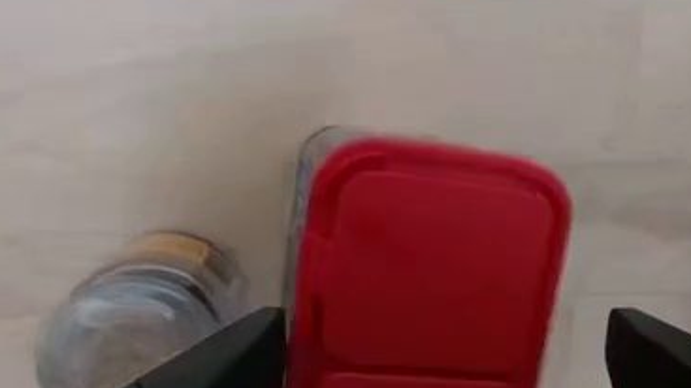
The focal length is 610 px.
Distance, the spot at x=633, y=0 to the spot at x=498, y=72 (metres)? Around 0.047 meters.
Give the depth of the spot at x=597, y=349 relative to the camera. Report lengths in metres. The depth is 0.198 meters.
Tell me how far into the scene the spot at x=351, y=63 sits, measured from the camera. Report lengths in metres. It's roughly 0.179 meters from the lens.
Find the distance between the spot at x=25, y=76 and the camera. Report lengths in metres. Around 0.173 meters.
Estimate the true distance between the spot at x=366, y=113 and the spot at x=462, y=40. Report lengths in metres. Estimated: 0.036 meters.
